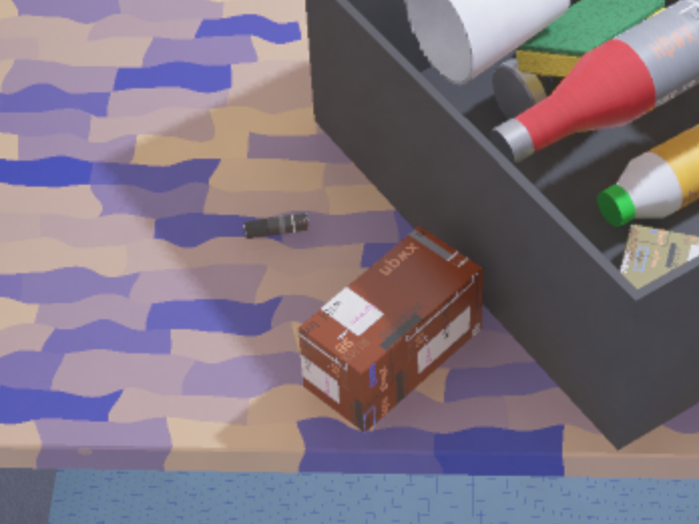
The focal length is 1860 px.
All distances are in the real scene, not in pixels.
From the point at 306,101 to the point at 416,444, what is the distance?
14.16 inches

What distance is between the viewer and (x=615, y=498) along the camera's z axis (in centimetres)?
217.6

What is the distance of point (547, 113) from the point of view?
1346mm

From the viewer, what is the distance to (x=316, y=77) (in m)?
1.502

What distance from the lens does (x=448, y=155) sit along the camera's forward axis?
1347 millimetres

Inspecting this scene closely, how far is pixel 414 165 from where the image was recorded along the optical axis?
141.0cm

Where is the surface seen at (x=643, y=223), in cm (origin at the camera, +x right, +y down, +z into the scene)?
(22.9, -3.0, 146.1)

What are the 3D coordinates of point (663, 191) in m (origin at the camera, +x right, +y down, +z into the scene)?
(0.239, -0.054, 1.427)

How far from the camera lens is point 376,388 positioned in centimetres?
132.2

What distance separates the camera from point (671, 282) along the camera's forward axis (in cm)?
121.1

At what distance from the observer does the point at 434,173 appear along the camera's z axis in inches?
54.51
